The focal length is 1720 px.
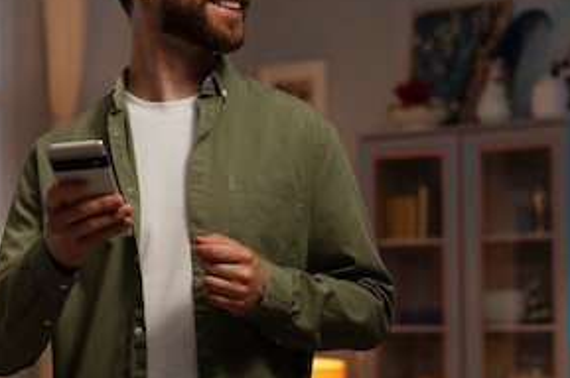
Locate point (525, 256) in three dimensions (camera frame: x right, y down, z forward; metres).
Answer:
(0.87, 0.25, 6.21)

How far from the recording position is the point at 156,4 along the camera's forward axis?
2.02m

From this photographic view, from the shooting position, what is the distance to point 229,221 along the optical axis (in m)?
1.96

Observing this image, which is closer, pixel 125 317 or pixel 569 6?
pixel 125 317

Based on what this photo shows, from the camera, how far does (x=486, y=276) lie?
20.6 feet

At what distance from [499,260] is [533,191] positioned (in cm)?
28

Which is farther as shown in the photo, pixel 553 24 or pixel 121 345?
pixel 553 24

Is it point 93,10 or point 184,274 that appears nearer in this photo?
point 184,274

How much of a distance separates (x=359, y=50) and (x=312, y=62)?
0.22 metres

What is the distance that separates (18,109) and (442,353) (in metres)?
1.88

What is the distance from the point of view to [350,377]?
687 centimetres

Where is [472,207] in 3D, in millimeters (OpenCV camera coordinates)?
(686, 69, 6302)

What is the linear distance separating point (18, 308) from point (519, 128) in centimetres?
453

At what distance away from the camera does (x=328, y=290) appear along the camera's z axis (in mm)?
1932

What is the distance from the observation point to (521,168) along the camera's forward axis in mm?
6262

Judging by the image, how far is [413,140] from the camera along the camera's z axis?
6485 millimetres

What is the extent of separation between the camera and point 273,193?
6.55 feet

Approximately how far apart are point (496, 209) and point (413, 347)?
0.62 metres

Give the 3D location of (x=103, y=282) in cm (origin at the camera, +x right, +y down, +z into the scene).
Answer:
(-21, 11, 197)

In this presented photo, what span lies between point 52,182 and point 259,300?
345 millimetres

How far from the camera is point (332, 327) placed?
193 cm
